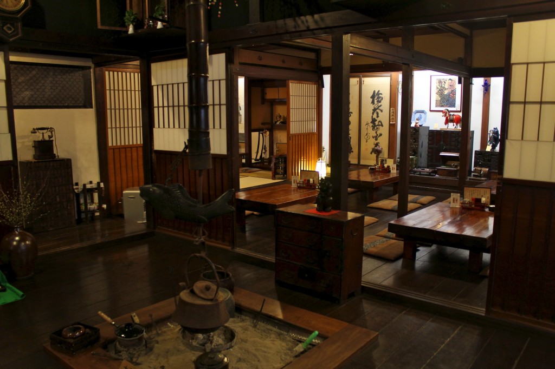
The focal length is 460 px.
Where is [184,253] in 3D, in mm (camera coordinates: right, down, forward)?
(-1129, 839, 5633)

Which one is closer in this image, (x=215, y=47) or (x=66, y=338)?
(x=66, y=338)

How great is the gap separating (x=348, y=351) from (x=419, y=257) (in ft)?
8.40

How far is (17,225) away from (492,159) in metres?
8.41

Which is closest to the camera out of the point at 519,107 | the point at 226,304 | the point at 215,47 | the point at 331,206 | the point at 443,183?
the point at 226,304

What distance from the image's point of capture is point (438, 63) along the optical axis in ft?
24.0

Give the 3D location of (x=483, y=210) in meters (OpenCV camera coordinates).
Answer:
(2.48, 0.31, 5.59)

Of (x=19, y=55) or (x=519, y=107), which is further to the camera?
(x=19, y=55)

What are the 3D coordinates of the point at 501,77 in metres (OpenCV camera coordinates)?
(4.49, -2.15, 9.30)

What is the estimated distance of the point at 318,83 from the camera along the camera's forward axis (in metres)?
9.91

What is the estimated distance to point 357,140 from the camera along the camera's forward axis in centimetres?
1048

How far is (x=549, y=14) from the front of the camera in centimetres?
319

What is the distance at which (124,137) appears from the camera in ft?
25.1

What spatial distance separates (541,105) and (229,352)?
281cm

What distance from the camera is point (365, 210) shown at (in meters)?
7.78

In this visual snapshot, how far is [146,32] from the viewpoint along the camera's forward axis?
5.29 meters

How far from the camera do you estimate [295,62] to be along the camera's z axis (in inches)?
357

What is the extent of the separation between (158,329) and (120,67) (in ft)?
17.1

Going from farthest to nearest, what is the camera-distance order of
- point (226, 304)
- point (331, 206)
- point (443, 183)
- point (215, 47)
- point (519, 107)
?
point (443, 183), point (215, 47), point (331, 206), point (519, 107), point (226, 304)

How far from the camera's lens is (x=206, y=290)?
2773 millimetres

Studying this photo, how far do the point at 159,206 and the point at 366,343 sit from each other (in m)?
1.69

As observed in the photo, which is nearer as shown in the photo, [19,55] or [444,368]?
[444,368]

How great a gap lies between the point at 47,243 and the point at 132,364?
3.40 metres
